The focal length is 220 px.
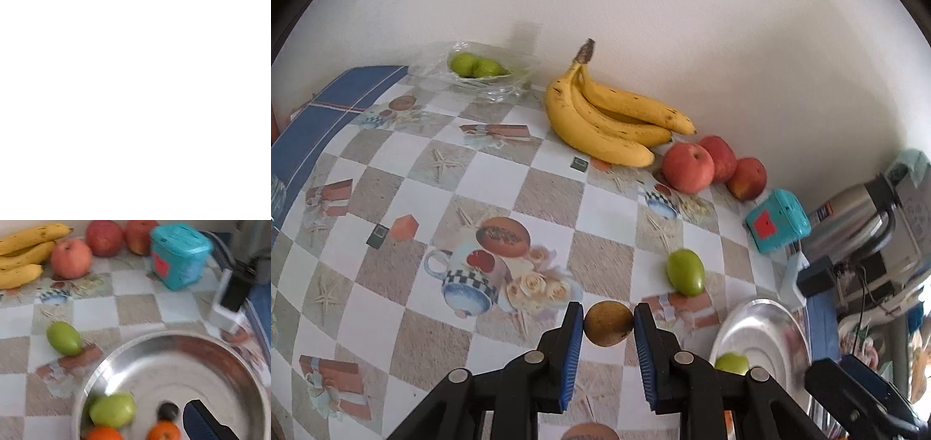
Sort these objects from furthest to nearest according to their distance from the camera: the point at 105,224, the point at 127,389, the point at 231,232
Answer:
the point at 231,232, the point at 105,224, the point at 127,389

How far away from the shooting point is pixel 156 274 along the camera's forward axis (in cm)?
39.0

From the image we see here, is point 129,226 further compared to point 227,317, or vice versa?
point 129,226

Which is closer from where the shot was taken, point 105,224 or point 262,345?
point 262,345

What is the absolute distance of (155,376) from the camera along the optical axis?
287 millimetres

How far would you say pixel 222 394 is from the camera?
275 millimetres

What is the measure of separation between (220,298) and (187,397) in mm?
153

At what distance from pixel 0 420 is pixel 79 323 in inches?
7.18

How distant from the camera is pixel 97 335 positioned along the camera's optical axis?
0.317 meters

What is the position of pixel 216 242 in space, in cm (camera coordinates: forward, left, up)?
(46.5, -19.6, 19.8)

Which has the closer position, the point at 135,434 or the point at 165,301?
the point at 135,434

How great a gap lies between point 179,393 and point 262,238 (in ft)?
1.087

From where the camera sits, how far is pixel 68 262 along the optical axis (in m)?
0.346

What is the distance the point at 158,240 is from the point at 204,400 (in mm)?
241

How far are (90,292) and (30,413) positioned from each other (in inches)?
8.46

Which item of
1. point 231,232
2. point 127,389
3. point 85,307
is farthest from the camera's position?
point 231,232

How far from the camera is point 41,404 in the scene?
0.254 m

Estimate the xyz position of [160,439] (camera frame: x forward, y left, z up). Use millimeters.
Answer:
(215, -31, -113)

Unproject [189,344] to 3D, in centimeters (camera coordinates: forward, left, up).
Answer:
(29.3, -7.3, -1.8)

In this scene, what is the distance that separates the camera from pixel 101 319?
1.096ft

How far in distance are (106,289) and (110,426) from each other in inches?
8.95

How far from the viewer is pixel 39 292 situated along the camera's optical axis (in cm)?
35.9

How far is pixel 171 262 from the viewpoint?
1.088 ft
